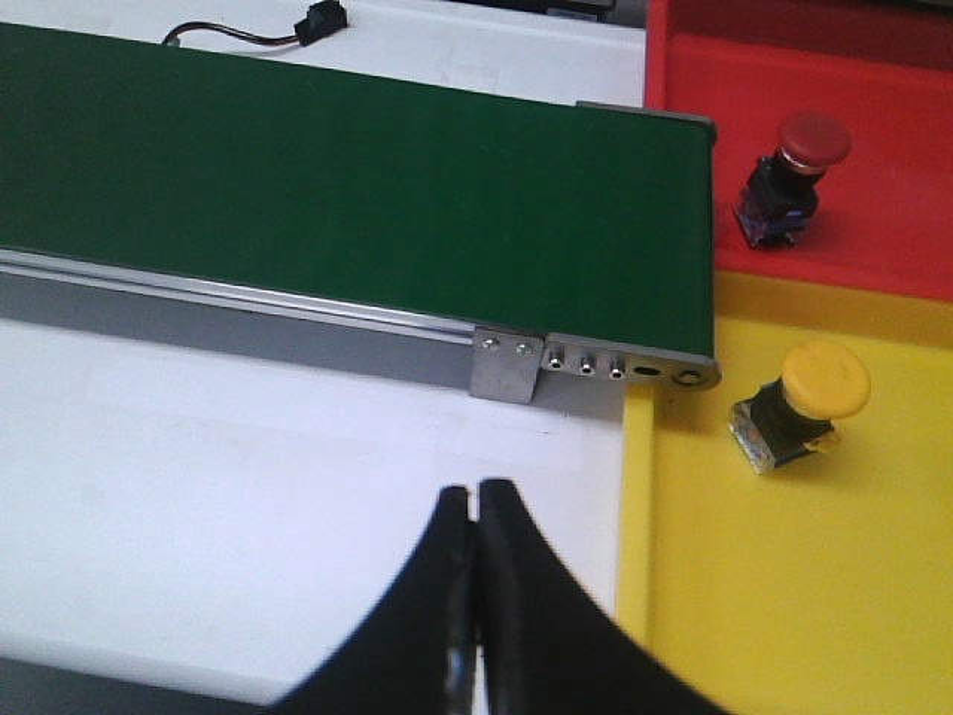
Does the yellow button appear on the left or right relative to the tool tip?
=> right
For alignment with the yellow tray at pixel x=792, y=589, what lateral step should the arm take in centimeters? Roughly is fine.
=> 15 to the right
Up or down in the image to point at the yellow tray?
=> down
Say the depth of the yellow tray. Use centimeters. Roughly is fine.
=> 35
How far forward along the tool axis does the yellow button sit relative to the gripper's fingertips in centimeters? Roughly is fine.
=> 20
